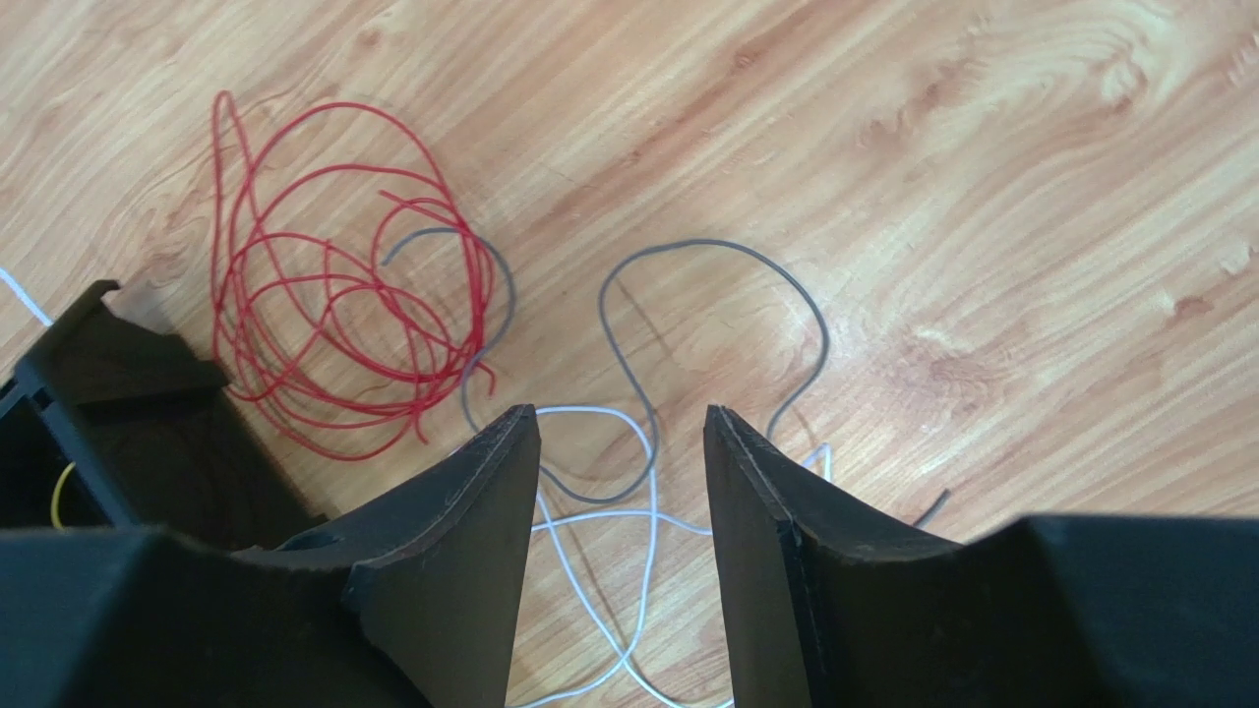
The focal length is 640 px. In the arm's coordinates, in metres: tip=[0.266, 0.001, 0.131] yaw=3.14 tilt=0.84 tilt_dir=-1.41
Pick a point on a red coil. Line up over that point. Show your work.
Red coil: at (272, 382)
Going straight down, the gripper lands at: (672, 377)
Offset right in the picture ≈ -0.188 m
Offset up in the picture ≈ -0.003 m
Picture right, in the arm's axes = (cos(yaw), sin(yaw)) = (cos(3.14), sin(3.14)) = (-1.000, 0.002)
Picture up, in the arm's axes = (-sin(yaw), cos(yaw)) = (-0.002, -1.000)
Move = offset right · picture right + offset up · picture up = -0.188 · (-1.000, 0.002) + (-0.003) · (-0.002, -1.000) = (0.188, 0.003) m
New position = tip + move = (0.266, 0.001) + (0.188, 0.003) = (0.454, 0.004) m
Length of the move = √(0.188² + 0.003²) = 0.188 m
Lined up before the move (within 0.02 m)? 0.188 ≥ 0.02, so no
